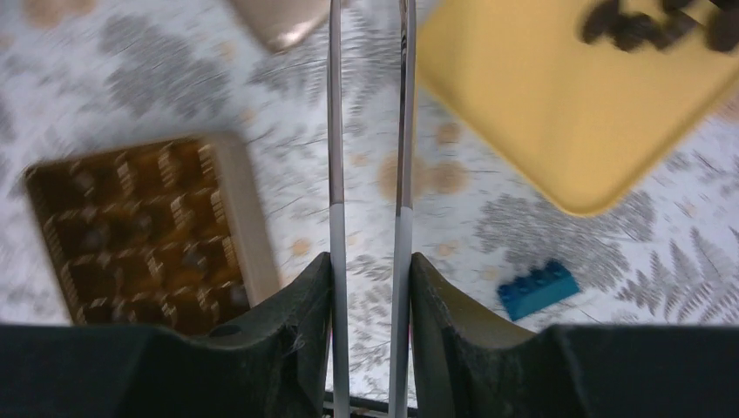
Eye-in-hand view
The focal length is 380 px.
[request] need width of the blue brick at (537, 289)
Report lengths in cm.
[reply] About 3.3 cm.
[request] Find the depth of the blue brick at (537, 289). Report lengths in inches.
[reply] About 12.7 in.
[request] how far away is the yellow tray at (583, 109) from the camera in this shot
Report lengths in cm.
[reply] About 31.3 cm.
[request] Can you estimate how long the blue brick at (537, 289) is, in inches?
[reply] About 2.4 in.
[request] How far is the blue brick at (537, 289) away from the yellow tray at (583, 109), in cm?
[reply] About 15.7 cm.
